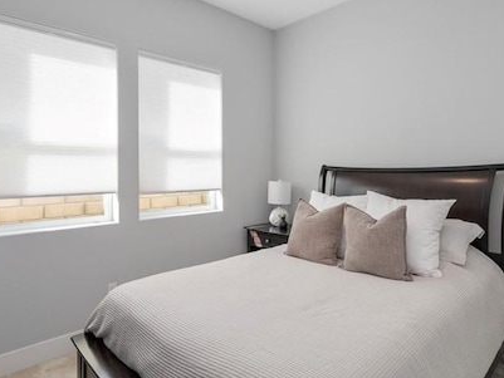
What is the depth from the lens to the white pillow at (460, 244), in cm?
224.4
